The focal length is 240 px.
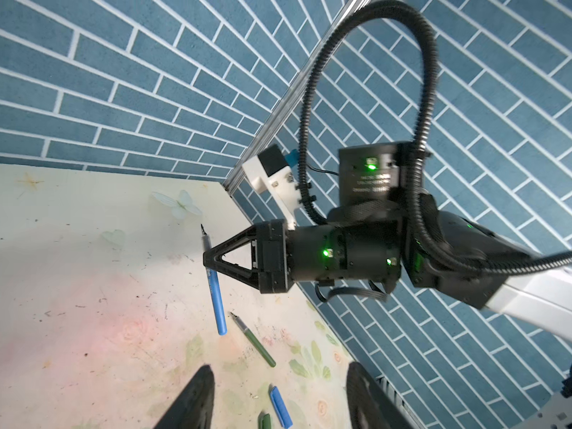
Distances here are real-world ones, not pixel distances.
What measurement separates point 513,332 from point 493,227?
0.741 feet

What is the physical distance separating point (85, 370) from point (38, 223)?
209 mm

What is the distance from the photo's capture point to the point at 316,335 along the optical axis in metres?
0.585

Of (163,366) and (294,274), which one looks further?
(163,366)

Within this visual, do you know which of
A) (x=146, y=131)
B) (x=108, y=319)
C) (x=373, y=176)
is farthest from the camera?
(x=146, y=131)

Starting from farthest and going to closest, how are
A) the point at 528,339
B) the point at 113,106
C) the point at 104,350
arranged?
the point at 528,339 > the point at 113,106 > the point at 104,350

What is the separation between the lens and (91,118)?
1.308ft

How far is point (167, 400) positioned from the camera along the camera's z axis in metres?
0.285

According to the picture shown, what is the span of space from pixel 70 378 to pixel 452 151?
0.759 metres

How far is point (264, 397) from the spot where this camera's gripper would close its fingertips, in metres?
0.366

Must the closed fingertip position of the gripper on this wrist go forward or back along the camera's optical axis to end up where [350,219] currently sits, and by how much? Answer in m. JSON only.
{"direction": "forward", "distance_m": 0.115}

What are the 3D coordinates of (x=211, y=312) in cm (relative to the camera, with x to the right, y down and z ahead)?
(-13.6, 16.7, 42.0)

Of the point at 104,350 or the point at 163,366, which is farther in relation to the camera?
the point at 163,366

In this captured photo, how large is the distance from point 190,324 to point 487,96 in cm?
72.5

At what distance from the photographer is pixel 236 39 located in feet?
1.598

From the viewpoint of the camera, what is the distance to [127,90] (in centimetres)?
41.0

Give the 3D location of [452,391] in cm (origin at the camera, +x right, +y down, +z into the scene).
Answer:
(42.6, 42.6, 59.5)

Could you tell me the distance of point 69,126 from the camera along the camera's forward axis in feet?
1.261

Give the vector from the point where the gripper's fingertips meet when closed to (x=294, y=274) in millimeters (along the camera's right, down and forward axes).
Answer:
(11, -4, 132)

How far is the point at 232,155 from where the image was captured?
0.742 m

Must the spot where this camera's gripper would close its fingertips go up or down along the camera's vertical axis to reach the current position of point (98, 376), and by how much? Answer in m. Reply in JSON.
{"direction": "down", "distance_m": 0.116}

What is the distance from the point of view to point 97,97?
0.385 m

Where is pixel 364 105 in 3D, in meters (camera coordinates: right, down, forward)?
(0.201, -0.259, 0.651)

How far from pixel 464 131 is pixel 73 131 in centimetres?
76.4

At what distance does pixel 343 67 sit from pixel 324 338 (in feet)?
2.173

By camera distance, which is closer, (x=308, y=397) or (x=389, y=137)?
(x=308, y=397)

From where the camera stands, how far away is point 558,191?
50.1cm
